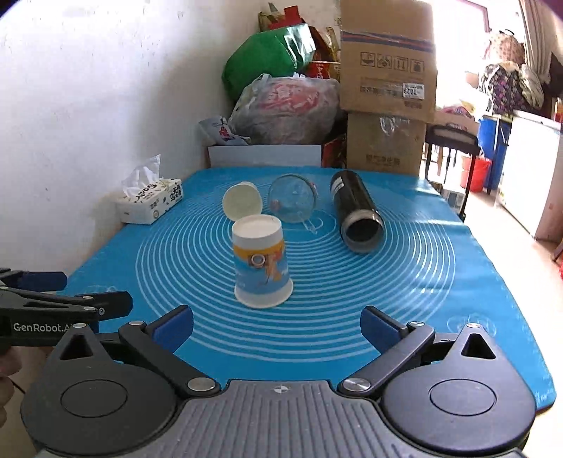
[request] What's the camera's distance to the spot at pixel (212, 167)?
A) 32.1 inches
B) 256.6 inches
C) 128.4 inches
D) 64.2 inches
[reply] A) 32.1 inches
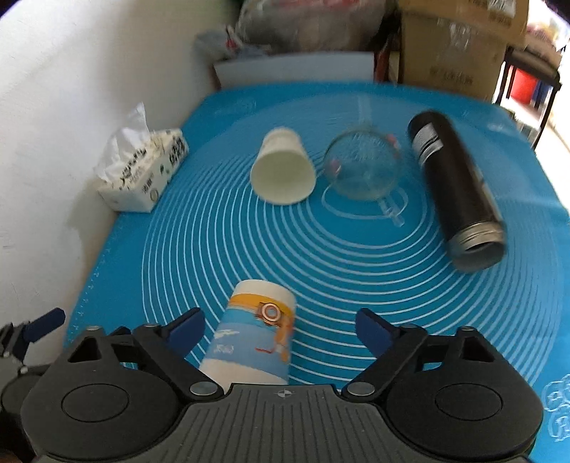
[request] What's the camera's distance to the spot at pixel (172, 242)?
A) 6.7 inches
B) 11.6 inches
[reply] B) 11.6 inches
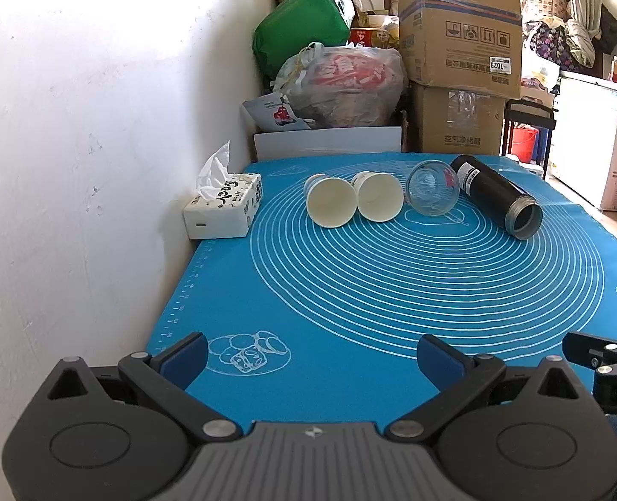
[request] What's the camera's distance to the spot at pixel (368, 177)?
A) 49.9 inches
B) 16.3 inches
C) 28.5 inches
[reply] B) 16.3 inches
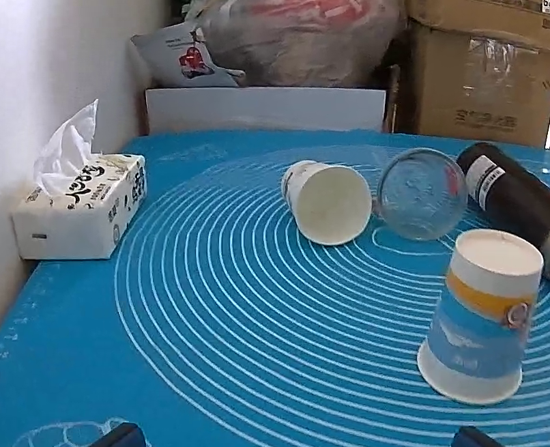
[request] What's the camera's distance to the spot at pixel (340, 213)?
A) 16.9 inches
B) 8.8 inches
C) 4.6 inches
[reply] A) 16.9 inches
